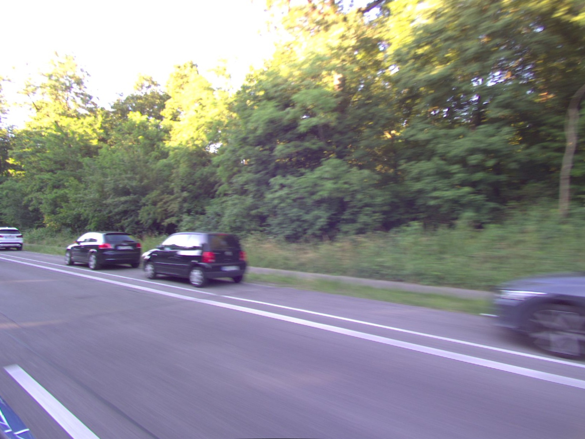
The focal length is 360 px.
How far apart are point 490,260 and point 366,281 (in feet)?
11.8

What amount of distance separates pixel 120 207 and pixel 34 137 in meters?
19.6

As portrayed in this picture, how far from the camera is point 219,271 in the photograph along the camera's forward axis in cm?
948

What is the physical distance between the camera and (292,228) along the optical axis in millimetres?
16649

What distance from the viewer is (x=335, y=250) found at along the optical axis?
14182 mm

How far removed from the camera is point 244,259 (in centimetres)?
1023

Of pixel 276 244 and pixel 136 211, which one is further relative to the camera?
pixel 136 211

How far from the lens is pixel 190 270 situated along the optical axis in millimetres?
9582

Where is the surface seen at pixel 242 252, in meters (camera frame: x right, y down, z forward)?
(-1.41, 0.93, 10.33)

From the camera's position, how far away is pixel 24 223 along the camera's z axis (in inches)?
1593

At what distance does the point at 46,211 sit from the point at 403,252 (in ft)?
118

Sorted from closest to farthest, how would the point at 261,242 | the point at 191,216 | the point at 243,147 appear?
the point at 261,242
the point at 243,147
the point at 191,216

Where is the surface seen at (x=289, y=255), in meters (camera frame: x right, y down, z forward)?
(-0.14, 1.47, 15.39)

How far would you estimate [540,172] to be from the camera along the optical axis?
55.9 feet

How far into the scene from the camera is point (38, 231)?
126 feet

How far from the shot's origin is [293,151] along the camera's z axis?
17631 millimetres

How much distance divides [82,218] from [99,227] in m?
1.85

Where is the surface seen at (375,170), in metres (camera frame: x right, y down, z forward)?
(4.50, -2.60, 19.99)

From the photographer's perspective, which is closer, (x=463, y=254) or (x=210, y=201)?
(x=463, y=254)

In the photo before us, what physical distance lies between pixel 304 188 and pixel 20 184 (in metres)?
48.7

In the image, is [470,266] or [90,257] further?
[90,257]

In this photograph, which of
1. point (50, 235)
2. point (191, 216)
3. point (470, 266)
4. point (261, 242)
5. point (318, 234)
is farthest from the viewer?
point (50, 235)

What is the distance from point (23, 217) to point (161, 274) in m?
39.9
